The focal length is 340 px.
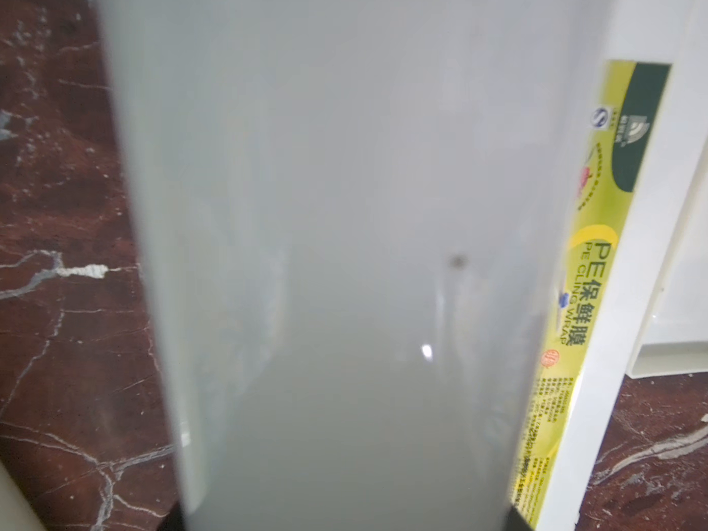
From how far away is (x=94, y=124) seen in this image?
12.5 centimetres

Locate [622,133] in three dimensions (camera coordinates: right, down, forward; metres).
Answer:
(0.092, -0.042, 0.121)

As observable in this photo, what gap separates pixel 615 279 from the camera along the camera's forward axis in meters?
0.14

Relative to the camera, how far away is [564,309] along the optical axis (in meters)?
0.14

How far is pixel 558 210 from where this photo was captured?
126 millimetres

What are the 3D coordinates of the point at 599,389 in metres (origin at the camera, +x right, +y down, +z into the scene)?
(0.110, 0.052, 0.159)

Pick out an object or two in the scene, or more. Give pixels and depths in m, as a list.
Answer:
- yellow-green label strip [592,297]: 0.142 m

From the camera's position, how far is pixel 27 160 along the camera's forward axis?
0.413 ft

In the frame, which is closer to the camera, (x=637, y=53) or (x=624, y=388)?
(x=637, y=53)

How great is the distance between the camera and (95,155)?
12.9cm

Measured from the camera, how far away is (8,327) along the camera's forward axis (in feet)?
0.48

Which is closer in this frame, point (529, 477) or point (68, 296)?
point (68, 296)

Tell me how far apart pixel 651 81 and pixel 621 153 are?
0.02m

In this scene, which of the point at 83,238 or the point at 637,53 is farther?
the point at 83,238

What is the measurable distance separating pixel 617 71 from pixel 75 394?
25.3cm

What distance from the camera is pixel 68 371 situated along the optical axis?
6.14 inches

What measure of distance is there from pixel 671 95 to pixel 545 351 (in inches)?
3.75

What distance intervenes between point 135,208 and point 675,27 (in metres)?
0.20
